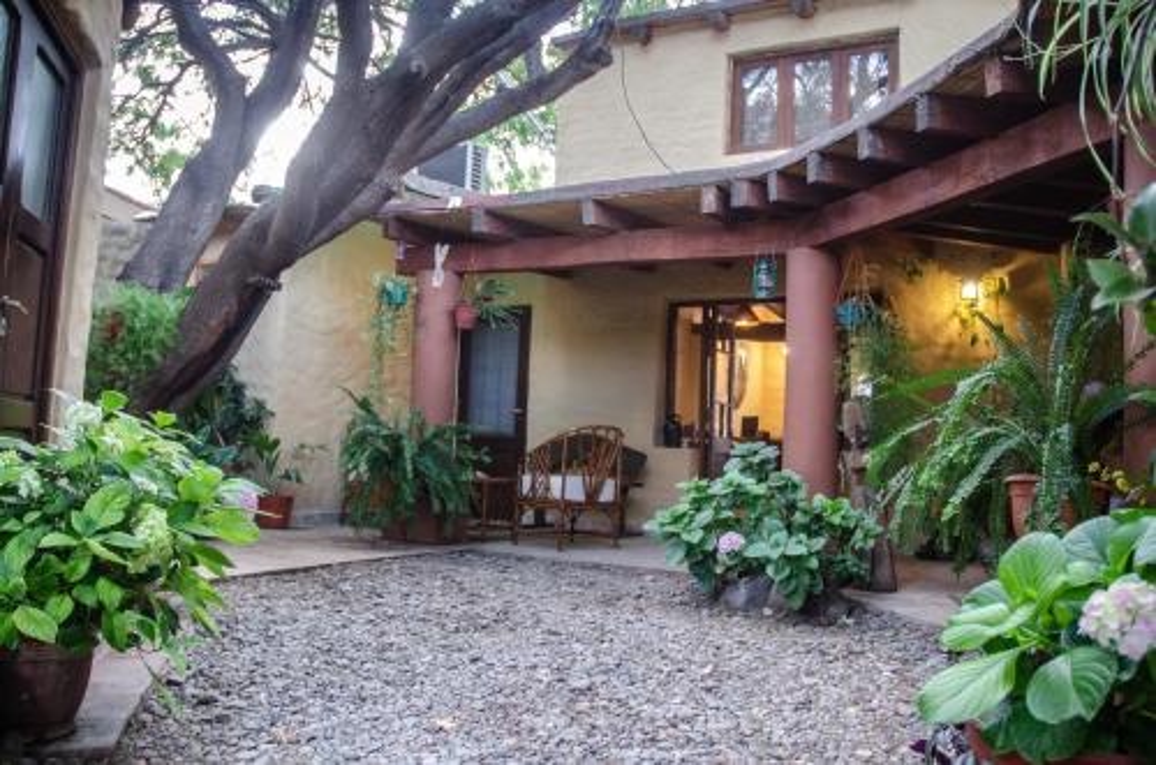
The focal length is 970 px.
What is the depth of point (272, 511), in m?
7.750
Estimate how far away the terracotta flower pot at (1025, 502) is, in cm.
373.2
